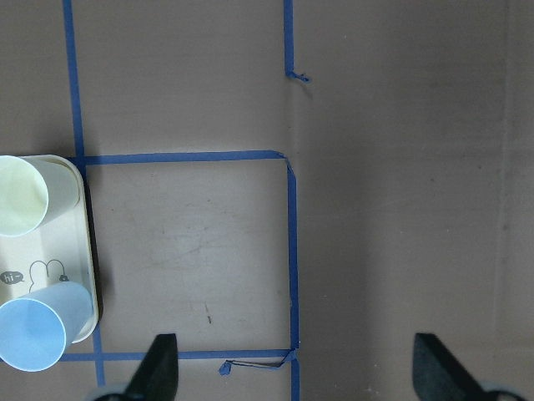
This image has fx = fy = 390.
how far ahead along the gripper direction is the cup @ 42,322
(in cm) Digits only. -> 27
how much left or right till im lined up with the cup @ 42,322
(in cm) Digits only. Count left as positive. -> +27
